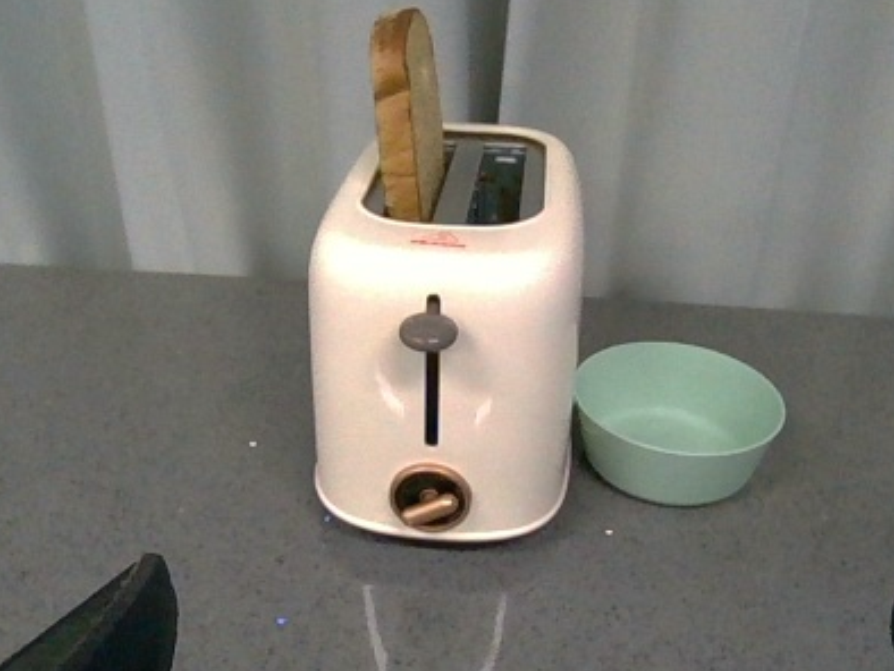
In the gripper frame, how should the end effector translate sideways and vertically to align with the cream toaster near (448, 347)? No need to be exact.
Shift 1cm left and 10cm down.
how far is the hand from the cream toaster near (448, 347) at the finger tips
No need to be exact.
Around 28cm to the cream toaster near (448, 347).
